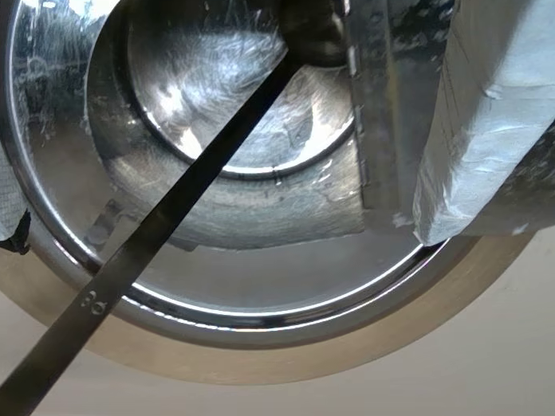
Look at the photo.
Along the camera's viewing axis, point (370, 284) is 249 mm out.
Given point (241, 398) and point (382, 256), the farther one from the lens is point (241, 398).
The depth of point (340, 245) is 248 mm.
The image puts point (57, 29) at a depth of 209 mm.
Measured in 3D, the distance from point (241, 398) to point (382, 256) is 127 mm.
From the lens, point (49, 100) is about 211 mm away.
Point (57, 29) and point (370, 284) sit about 180 mm from each other.
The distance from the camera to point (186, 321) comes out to 250 mm.
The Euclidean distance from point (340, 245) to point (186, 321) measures 84 mm.
